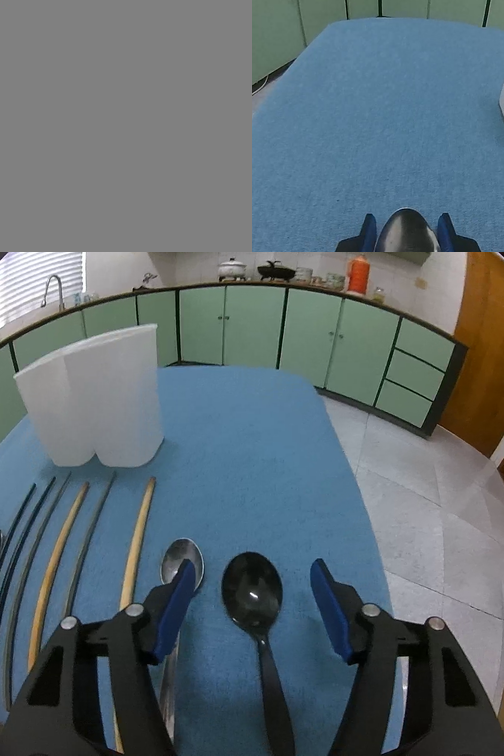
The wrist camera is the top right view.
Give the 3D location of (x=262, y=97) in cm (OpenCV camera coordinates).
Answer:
(-66.3, -18.0, 118.8)

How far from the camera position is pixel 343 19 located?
160.7 cm

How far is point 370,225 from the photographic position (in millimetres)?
107

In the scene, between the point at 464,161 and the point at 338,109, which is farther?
the point at 338,109

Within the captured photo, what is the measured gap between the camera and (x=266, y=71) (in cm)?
124.6

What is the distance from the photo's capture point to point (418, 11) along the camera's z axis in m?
1.735

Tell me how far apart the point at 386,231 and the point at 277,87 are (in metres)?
0.207

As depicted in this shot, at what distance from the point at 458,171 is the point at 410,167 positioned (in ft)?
0.109

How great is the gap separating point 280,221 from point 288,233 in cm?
1.1

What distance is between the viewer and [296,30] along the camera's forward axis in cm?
129.1

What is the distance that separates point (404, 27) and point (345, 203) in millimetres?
312

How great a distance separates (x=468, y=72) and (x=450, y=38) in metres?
0.106

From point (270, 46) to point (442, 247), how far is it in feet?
4.602

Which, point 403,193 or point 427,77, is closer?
point 403,193

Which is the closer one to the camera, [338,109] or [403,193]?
[403,193]

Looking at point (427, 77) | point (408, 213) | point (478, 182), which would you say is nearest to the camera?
point (408, 213)

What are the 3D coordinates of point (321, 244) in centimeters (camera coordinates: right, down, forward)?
(-3.5, 6.7, 11.7)

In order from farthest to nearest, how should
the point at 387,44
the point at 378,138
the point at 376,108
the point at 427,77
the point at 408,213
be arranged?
1. the point at 387,44
2. the point at 427,77
3. the point at 376,108
4. the point at 378,138
5. the point at 408,213

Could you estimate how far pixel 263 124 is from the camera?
19.9cm

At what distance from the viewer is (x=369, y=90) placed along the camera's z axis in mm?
222

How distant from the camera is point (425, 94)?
21.3 centimetres

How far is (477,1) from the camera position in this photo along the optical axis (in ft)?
4.565

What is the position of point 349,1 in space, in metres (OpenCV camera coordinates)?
(-0.242, -0.971, 1.580)
